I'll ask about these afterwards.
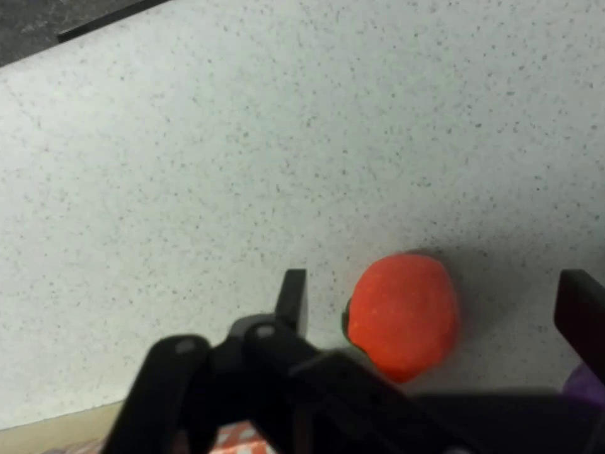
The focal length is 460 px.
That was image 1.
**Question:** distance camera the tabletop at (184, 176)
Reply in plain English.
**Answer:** 24.4 centimetres.

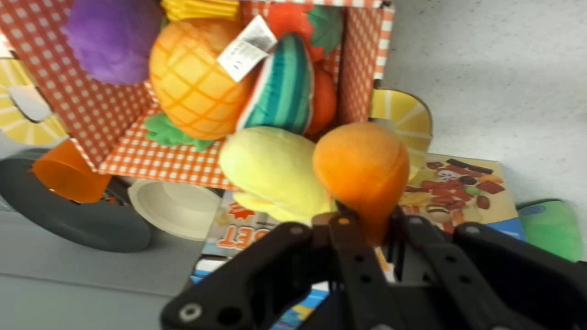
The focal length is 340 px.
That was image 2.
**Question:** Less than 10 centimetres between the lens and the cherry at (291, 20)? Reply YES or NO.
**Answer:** NO

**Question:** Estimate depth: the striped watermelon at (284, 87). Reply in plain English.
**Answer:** Depth: 22.5 centimetres.

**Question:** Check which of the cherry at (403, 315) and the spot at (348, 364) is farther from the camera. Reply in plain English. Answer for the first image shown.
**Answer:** The cherry at (403, 315) is the farther one.

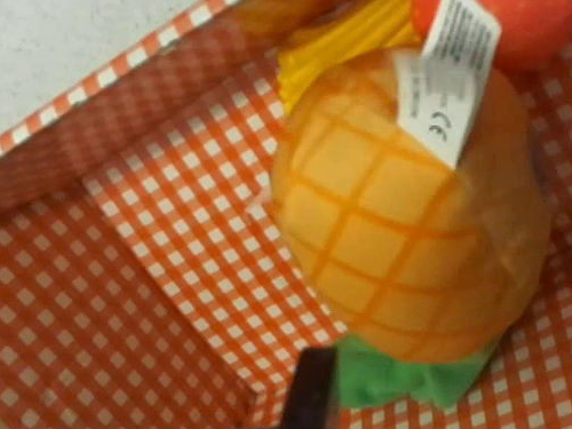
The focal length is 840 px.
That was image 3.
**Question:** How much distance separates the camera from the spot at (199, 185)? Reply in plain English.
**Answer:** Somewhere near 35.2 centimetres.

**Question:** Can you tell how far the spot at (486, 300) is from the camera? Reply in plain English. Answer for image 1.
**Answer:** Around 23.3 centimetres.

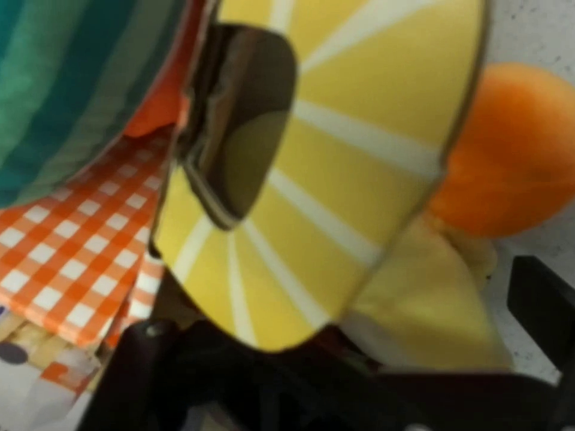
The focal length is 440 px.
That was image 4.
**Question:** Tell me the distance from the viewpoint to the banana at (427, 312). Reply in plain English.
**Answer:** It's roughly 13.6 centimetres from the lens.

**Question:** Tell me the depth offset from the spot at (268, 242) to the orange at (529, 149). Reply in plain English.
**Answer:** Approximately 4.7 centimetres.

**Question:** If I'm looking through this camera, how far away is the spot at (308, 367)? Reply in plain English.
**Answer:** Roughly 8.9 centimetres from the viewpoint.

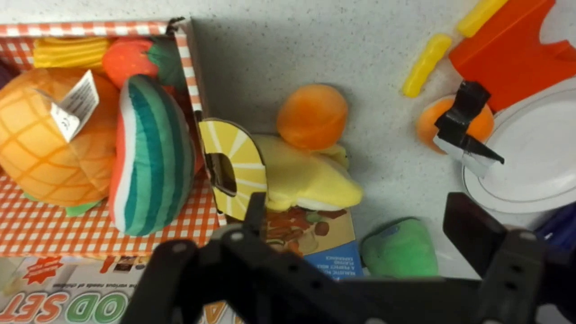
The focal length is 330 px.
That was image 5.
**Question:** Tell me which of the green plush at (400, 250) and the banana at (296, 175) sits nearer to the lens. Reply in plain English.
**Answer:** The banana, I think.

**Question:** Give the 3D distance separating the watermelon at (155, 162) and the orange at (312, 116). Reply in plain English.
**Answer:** I'd say 12.0 centimetres.

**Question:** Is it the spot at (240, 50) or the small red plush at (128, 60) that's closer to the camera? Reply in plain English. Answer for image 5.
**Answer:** That's the small red plush at (128, 60).

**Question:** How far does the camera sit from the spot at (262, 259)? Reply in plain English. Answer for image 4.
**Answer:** Around 7.5 centimetres.

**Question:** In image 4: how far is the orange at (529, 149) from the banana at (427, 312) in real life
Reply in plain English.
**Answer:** Looks like 5.6 centimetres.

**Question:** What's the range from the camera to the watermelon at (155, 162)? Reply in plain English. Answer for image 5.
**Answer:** I'd say 20.2 centimetres.

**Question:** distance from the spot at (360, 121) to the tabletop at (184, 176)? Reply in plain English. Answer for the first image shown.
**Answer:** Somewhere around 9.4 centimetres.

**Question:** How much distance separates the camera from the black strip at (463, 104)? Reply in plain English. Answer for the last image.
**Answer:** Roughly 24.6 centimetres.

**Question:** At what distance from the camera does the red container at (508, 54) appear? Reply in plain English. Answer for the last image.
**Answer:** 23.1 centimetres.

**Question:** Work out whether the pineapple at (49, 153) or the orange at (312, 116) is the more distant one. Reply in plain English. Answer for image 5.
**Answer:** It's the orange.

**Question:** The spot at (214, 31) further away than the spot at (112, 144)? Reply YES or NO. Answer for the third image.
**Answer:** NO

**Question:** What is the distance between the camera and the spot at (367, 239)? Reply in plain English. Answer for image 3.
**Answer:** Looks like 23.1 centimetres.

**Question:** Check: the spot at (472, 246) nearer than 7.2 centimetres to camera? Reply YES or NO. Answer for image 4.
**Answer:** NO

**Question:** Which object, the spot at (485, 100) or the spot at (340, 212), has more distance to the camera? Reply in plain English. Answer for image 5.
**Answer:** Farther: the spot at (340, 212)

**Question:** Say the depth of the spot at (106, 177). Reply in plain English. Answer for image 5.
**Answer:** I'd say 22.7 centimetres.

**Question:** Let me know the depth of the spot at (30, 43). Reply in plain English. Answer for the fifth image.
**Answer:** It's roughly 26.0 centimetres from the lens.

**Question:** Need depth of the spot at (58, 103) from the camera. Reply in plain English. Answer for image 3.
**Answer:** Looks like 24.2 centimetres.

